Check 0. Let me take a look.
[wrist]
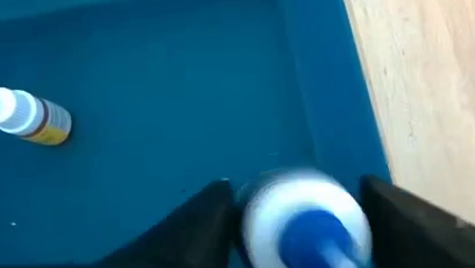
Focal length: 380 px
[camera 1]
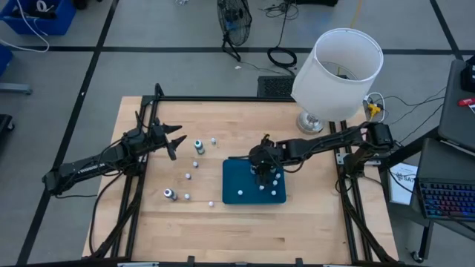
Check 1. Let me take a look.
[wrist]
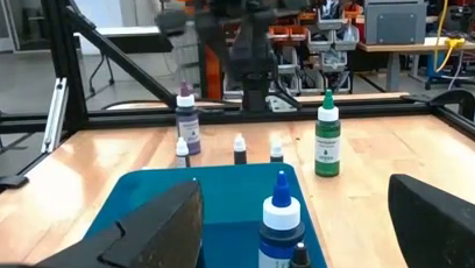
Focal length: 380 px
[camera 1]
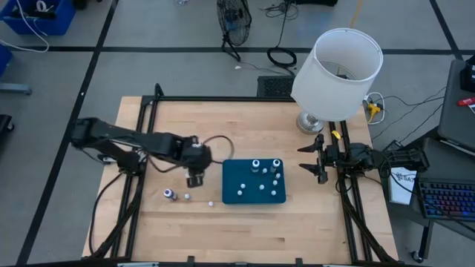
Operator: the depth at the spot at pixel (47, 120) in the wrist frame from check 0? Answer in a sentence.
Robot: The spot at pixel (47, 120) in the wrist frame from check 0 sits about 16.7 centimeters away.
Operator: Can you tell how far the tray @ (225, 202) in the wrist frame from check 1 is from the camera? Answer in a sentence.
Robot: The camera is 43.3 centimeters from the tray @ (225, 202) in the wrist frame from check 1.
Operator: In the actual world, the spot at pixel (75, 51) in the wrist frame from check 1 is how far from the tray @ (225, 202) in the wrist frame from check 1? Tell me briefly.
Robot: Approximately 49.3 centimeters.
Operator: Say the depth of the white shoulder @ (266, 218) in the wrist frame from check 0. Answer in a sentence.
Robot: That's 8.2 centimeters.
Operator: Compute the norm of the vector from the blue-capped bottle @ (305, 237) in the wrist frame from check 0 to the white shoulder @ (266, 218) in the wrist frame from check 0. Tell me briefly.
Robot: 1.0 centimeters or so.
